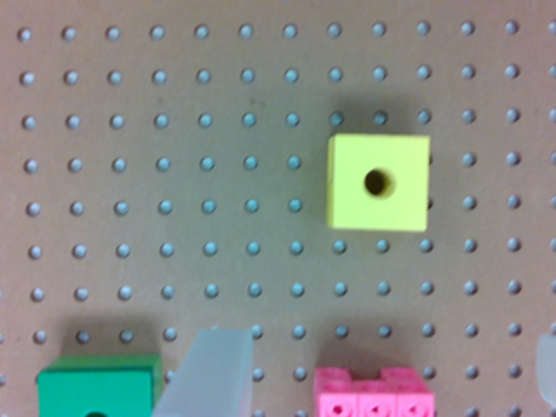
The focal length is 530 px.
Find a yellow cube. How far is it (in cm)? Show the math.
Position in the image: (377, 171)
Edge pixels: (329, 180), (428, 183)
Size in the image = sqrt((428 - 329)^2 + (183 - 180)^2) = 99 px
True size ≈ 5.1 cm
Depth = focal length * true size / size in the image = 530 * 5.1 / 99 = 27.3 cm
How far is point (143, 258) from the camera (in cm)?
31.1
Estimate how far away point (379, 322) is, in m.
0.314
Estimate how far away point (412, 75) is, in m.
0.307
